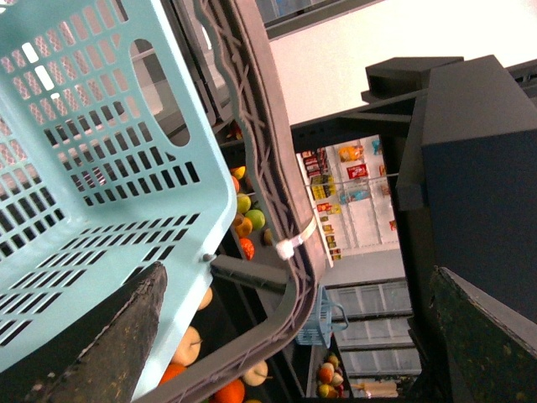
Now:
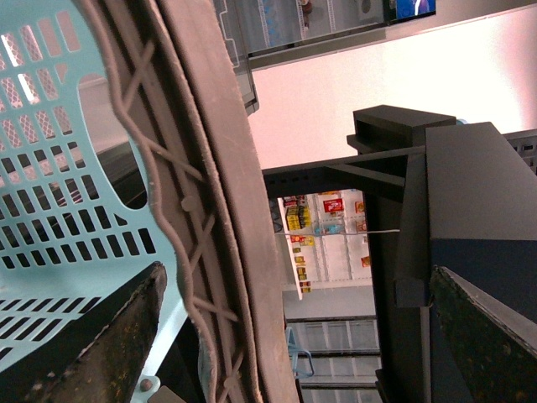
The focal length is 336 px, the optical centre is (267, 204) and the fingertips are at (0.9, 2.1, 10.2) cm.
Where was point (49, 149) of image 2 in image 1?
[111, 104]
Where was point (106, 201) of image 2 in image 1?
[158, 142]
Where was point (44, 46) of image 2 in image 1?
[102, 21]
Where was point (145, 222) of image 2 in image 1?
[190, 156]
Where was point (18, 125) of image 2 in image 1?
[87, 88]
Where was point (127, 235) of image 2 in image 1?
[177, 169]
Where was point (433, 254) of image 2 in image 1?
[425, 159]
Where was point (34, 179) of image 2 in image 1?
[103, 130]
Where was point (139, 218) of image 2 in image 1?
[185, 153]
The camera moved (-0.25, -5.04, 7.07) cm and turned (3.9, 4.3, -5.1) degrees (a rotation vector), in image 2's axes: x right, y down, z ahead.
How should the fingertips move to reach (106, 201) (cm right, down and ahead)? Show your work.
In image 1: (158, 142)
Lens distortion: small
Without the rotation = (158, 142) rotated by (-3.9, -4.3, 5.1) degrees = (136, 153)
Disparity in y = 153 - 201 = -48 px
Pixels from centre = 153 - 204 = -51 px
Depth = (focal length × move down - pixels from centre × move ahead) / disparity = (336 × (-5.04) - (-51) × 7.07) / (-48) = (-1693.44 - (-360.57)) / (-48) = -1332.87 / (-48) = 27.8 cm
Right of the camera = (x - centre x) × depth / focal length = (106 - 267) × 27.8 / 336 = -13.3 cm
Down from the camera = (y - centre y) × depth / focal length = (201 - 204) × 27.8 / 336 = -0.2 cm
From the fingertips = (right, down, depth) - fingertips = (-13.3, -0.2, 27.8) - (0.9, 2.1, 10.2) = (-14.2, -2.3, 17.6) cm
Between the fingers? no
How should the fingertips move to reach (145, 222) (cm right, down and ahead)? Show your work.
In image 1: (190, 156)
Lens distortion: small
Without the rotation = (190, 156) rotated by (-3.9, -4.3, 5.1) degrees = (167, 171)
Disparity in y = 171 - 222 = -51 px
Pixels from centre = 171 - 204 = -33 px
Depth = (focal length × move down - pixels from centre × move ahead) / disparity = (336 × (-5.04) - (-33) × 7.07) / (-51) = (-1693.44 - (-233.31)) / (-51) = -1460.13 / (-51) = 28.6 cm
Right of the camera = (x - centre x) × depth / focal length = (145 - 267) × 28.6 / 336 = -10.4 cm
Down from the camera = (y - centre y) × depth / focal length = (222 - 204) × 28.6 / 336 = 1.5 cm
From the fingertips = (right, down, depth) - fingertips = (-10.4, 1.5, 28.6) - (0.9, 2.1, 10.2) = (-11.3, -0.6, 18.4) cm
Between the fingers? no
